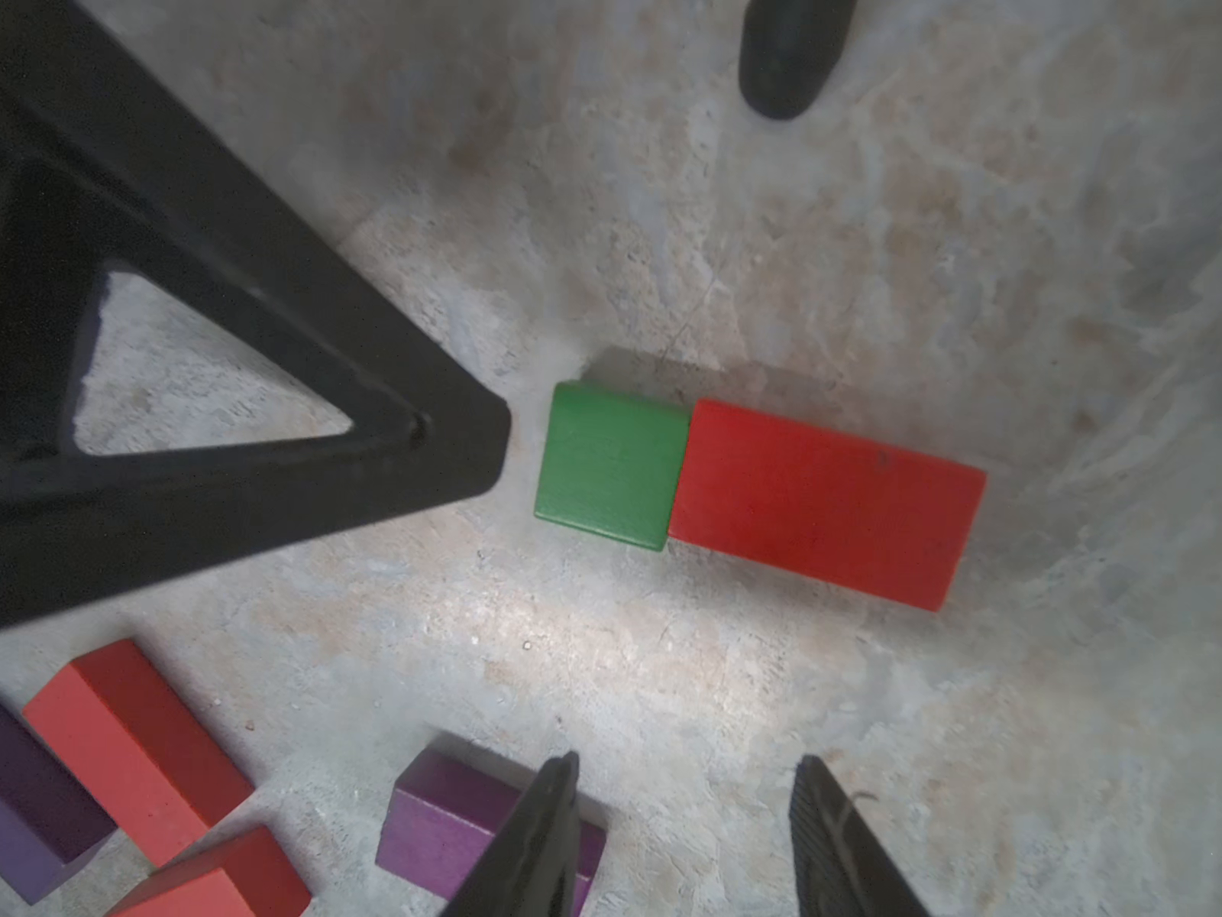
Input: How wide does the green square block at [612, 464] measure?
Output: 1.2 inches
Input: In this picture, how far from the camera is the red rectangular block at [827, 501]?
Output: 4.3 inches
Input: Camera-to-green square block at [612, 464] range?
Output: 4.5 inches
